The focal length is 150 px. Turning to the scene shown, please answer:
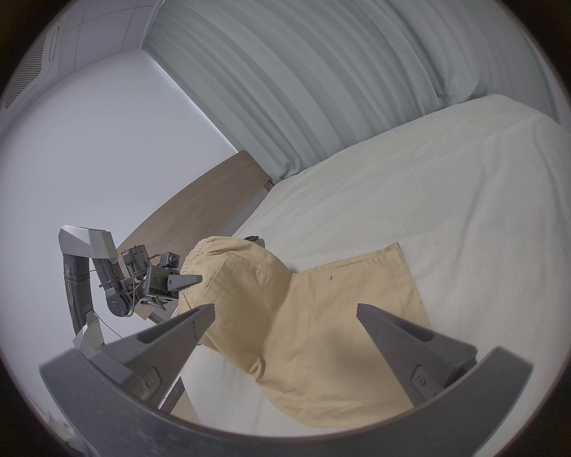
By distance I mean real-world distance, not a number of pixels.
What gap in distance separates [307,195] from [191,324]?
2.369 ft

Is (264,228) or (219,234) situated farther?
(219,234)

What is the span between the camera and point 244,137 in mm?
1232

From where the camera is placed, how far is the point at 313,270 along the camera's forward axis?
0.335m

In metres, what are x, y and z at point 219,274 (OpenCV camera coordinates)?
(-0.105, 0.073, 0.233)

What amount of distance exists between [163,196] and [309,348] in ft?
3.893

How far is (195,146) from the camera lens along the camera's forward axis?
1102 millimetres

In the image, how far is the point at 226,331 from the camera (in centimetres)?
20.7

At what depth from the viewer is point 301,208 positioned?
661 mm

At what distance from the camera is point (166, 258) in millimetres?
256

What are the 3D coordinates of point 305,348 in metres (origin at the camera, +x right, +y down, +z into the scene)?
(0.032, 0.184, 0.202)

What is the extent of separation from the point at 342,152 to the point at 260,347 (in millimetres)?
1140

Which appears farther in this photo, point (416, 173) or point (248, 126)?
point (248, 126)

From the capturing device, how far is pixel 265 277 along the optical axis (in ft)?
0.958

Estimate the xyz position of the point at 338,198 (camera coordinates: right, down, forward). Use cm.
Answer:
(19.1, -11.0, 52.3)

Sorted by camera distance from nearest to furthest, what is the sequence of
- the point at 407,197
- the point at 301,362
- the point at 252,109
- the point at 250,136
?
the point at 301,362 → the point at 407,197 → the point at 252,109 → the point at 250,136

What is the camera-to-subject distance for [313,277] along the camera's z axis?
31.9cm

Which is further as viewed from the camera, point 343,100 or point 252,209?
point 252,209

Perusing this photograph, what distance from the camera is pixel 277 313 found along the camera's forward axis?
11.43 inches

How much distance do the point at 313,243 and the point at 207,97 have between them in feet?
5.122

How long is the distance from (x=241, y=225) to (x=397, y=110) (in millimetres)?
1371

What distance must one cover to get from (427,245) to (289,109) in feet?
3.964

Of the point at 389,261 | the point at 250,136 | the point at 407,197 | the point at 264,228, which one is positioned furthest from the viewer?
the point at 250,136
